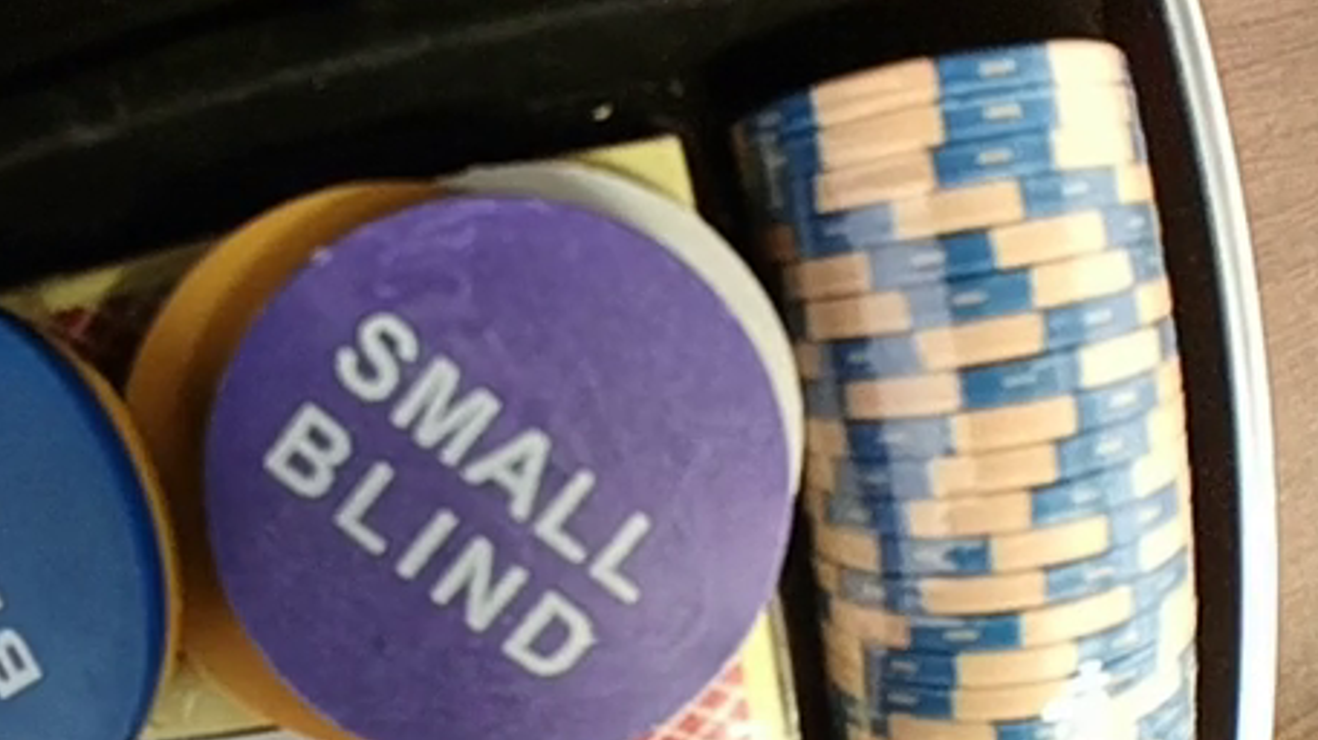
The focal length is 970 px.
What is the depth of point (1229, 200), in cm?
7.9
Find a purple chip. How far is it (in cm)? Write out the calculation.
Pixel: (498, 463)
Endpoints: (294, 280), (701, 687)
Apparent size = √((701 − 294)² + (687 − 280)²) = 576 px
True size ≈ 4.6 cm
Distance from the camera = focal length × true size / apparent size = 970 × 4.6 / 576 = 7.7 cm
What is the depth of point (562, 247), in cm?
7.3
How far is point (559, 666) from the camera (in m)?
0.08
